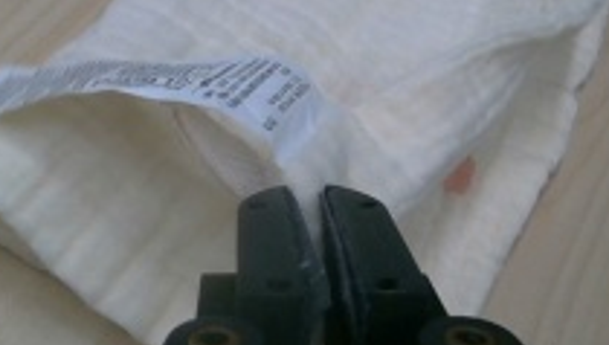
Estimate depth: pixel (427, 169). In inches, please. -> 6.3 inches
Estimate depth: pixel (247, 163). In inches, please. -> 4.3 inches
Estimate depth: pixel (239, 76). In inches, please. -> 4.7 inches
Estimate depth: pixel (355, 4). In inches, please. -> 7.8 inches
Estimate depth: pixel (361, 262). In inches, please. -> 3.3 inches
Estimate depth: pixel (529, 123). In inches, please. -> 7.7 inches
